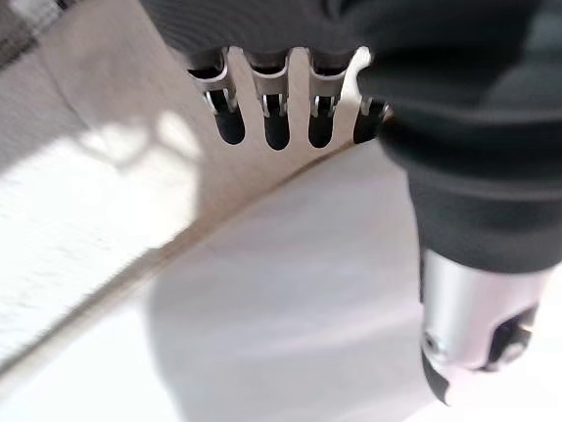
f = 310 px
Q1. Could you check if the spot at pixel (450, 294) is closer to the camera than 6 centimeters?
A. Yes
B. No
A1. B. No

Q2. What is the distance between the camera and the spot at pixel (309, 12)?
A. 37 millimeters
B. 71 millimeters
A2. B. 71 millimeters

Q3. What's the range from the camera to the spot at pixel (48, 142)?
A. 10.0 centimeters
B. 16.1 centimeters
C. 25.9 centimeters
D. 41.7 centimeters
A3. C. 25.9 centimeters

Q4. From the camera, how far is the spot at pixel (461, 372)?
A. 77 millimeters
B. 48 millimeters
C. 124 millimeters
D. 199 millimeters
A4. C. 124 millimeters

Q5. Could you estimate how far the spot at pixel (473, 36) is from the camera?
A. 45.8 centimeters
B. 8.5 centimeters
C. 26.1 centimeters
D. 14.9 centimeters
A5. B. 8.5 centimeters

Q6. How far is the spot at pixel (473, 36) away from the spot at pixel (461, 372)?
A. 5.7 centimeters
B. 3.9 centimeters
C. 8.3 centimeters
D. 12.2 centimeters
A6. D. 12.2 centimeters

